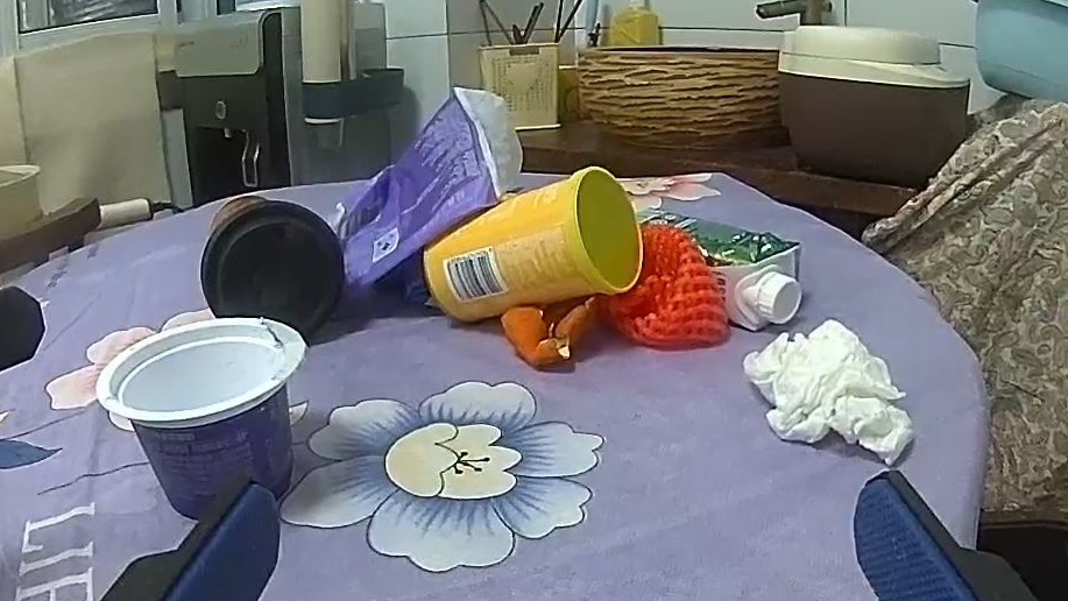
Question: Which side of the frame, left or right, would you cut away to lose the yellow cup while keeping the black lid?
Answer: right

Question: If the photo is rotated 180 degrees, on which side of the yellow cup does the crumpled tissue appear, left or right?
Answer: left

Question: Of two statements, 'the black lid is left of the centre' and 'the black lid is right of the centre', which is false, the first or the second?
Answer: the second

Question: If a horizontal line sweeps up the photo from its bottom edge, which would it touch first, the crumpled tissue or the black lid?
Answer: the crumpled tissue

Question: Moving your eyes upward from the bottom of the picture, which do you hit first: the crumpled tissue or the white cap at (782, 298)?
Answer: the crumpled tissue

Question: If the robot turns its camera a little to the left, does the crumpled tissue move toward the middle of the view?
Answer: no

